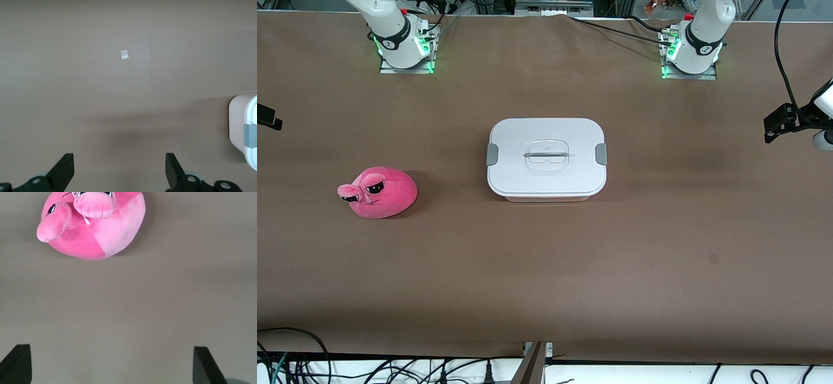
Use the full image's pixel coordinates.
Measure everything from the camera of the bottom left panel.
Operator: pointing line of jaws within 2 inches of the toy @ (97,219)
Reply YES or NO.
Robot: NO
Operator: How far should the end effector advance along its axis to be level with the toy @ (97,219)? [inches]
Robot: 9.7 inches
